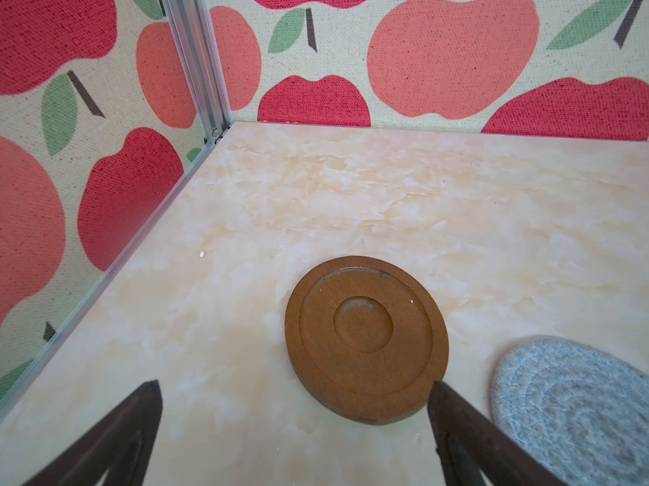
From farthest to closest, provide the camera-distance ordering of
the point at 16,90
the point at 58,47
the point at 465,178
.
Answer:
the point at 465,178 > the point at 58,47 > the point at 16,90

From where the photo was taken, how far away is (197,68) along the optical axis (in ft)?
1.257

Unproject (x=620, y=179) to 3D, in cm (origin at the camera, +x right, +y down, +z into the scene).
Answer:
(29.6, -6.1, 31.4)

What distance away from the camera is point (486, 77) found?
1.223 ft

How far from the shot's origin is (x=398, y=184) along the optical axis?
31.3 cm

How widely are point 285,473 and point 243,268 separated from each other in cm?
13.9

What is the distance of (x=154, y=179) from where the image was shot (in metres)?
0.348

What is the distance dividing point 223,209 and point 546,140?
39.0 cm

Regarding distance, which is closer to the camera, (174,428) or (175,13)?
(174,428)

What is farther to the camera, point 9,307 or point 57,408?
point 9,307

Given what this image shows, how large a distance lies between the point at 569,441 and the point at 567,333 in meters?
0.068

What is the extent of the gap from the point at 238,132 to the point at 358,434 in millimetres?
372

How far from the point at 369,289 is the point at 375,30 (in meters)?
0.316

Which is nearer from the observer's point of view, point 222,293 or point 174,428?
point 174,428

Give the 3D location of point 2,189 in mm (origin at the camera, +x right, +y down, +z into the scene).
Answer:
(-251, -39, 186)

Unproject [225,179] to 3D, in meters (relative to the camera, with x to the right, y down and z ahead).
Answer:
(-0.121, -0.071, 0.319)

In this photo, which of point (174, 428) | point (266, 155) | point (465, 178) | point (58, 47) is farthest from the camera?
point (266, 155)

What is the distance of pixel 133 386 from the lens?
6.86 inches

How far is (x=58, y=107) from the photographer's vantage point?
219 mm

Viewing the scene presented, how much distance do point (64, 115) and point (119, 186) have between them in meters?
0.084

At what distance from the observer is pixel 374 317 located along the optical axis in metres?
0.205

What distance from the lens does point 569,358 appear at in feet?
0.641

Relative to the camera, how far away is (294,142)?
0.372 meters
